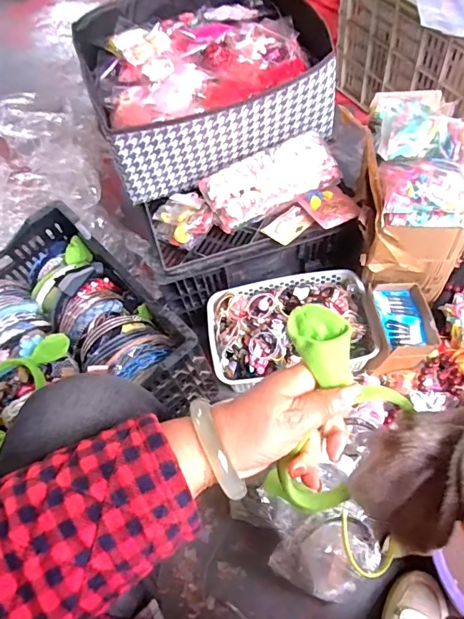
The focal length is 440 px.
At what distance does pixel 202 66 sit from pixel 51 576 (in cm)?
78.0

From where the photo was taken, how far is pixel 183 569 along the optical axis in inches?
27.76

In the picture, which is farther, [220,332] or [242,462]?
[220,332]

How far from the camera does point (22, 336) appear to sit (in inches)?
29.82

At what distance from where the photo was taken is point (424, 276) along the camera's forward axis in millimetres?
771

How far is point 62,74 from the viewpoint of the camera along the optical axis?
149.0 cm

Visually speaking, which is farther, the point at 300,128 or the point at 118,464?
the point at 300,128

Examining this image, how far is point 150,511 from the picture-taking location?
271mm

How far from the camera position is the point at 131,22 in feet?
2.935

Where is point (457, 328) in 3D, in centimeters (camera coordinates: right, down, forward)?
(41.6, 3.5, 79.6)

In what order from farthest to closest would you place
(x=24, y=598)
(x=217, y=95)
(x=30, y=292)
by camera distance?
(x=30, y=292)
(x=217, y=95)
(x=24, y=598)

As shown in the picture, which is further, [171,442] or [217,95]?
[217,95]

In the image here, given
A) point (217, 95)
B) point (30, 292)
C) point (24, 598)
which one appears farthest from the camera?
point (30, 292)

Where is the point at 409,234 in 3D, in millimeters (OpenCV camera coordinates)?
(281, -117, 696)

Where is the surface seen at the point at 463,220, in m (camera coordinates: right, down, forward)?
(0.373, -0.143, 0.708)

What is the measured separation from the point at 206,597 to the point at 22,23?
6.353 feet

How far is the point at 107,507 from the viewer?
0.882 ft

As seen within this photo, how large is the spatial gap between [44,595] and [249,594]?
0.534m

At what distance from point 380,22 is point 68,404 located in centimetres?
108.4

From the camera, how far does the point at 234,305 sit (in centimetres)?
83.9

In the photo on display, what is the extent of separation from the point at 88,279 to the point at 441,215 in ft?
1.954

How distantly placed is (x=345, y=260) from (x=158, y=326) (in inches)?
14.52

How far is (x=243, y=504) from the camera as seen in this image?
0.692m
